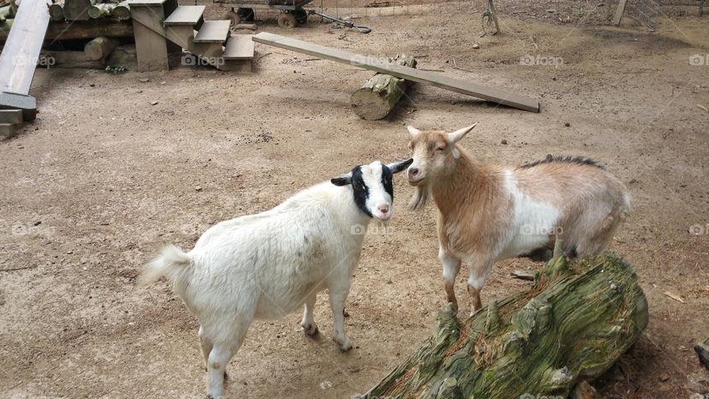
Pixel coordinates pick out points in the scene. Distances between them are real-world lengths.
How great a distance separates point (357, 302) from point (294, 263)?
4.26 ft

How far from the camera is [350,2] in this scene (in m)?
15.9

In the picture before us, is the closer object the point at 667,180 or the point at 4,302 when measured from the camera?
the point at 4,302

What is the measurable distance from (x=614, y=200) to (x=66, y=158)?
6.63 metres

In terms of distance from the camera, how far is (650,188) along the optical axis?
706 centimetres

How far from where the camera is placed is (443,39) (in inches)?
499

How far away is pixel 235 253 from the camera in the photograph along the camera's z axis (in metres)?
4.17

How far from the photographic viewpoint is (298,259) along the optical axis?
4415 mm

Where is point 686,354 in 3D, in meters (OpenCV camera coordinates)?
(2.43, 1.13, 4.55)

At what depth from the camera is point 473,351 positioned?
3679mm

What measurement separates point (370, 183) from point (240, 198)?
2849 millimetres

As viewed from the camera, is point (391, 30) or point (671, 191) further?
point (391, 30)

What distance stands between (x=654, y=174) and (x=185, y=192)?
549 cm

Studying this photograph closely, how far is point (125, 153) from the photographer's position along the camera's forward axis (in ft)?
27.0

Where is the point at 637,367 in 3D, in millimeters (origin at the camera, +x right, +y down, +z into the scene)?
(1962, 1163, 4316)

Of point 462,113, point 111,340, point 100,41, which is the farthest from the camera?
point 100,41

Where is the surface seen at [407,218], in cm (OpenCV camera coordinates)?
(57, 21, 675)

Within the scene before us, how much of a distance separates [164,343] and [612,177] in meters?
3.76

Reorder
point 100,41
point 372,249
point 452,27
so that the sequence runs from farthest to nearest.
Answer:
1. point 452,27
2. point 100,41
3. point 372,249

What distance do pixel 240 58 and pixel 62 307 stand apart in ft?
21.5

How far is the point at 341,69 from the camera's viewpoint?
36.5ft

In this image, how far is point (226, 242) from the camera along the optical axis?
4218mm

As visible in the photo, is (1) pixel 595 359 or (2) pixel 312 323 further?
(2) pixel 312 323
